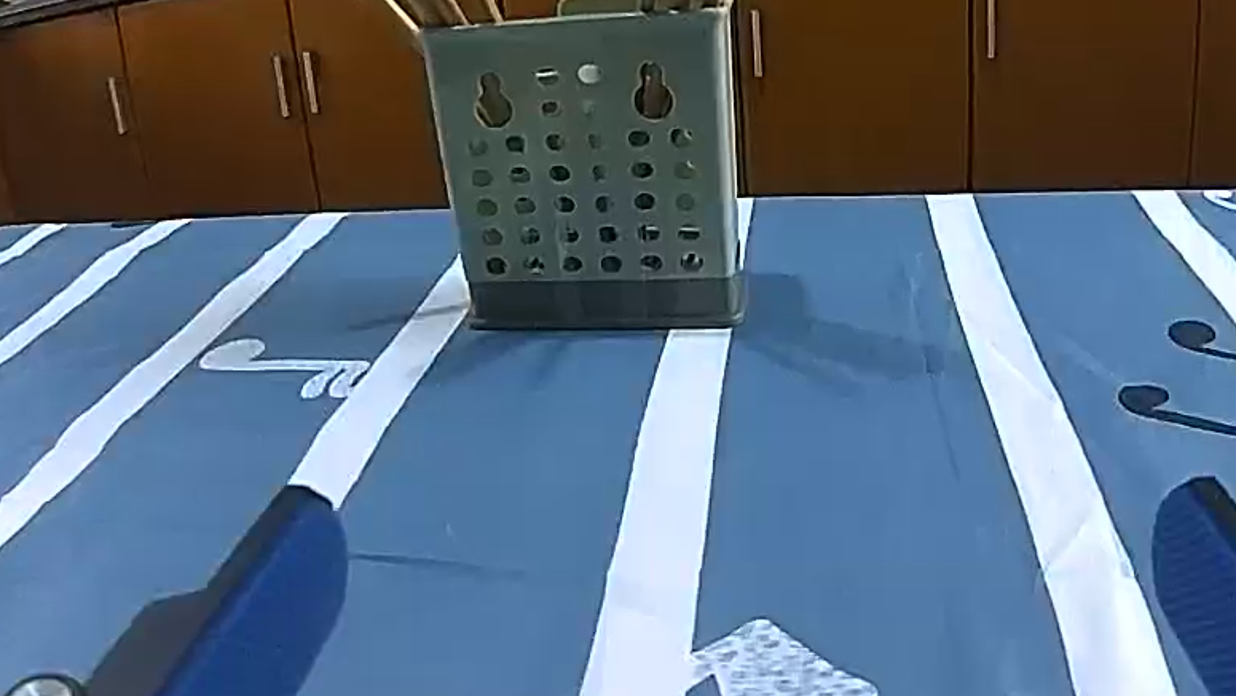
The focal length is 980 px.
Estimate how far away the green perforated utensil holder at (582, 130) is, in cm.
44.1
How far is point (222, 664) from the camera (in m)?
0.08
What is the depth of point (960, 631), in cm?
25.4
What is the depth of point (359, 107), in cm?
157.3
